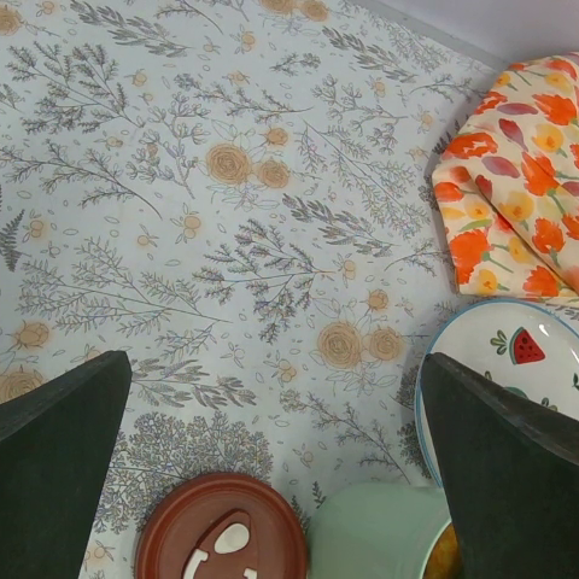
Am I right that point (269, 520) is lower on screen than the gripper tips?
yes

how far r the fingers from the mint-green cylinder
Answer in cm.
19.5cm

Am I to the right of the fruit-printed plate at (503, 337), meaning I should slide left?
no

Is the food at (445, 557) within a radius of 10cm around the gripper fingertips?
no

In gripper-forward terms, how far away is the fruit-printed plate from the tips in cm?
19.0cm

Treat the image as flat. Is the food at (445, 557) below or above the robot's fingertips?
below

